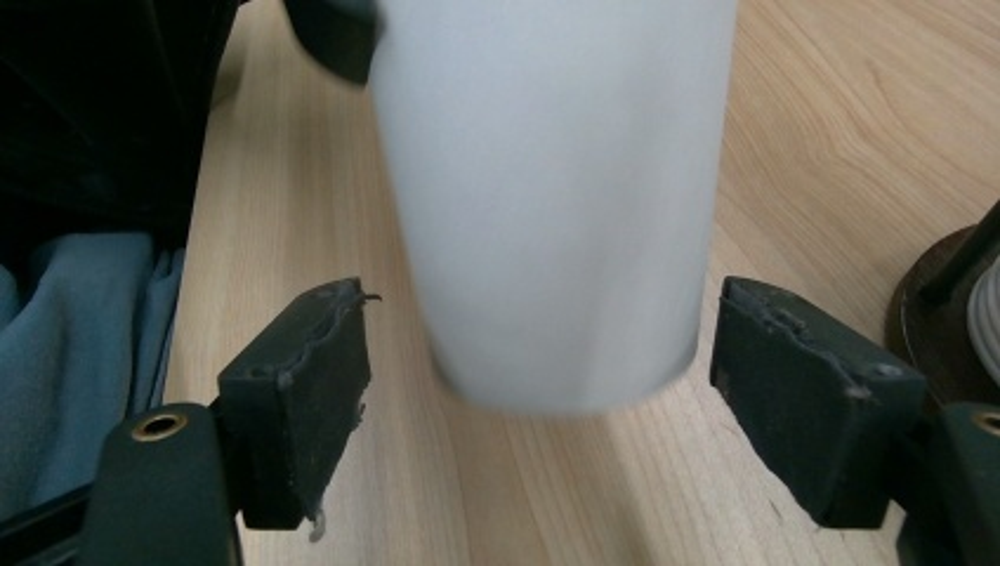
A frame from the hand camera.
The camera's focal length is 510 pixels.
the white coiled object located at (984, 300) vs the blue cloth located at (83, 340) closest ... white coiled object
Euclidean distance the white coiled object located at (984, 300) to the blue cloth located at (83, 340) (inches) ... 12
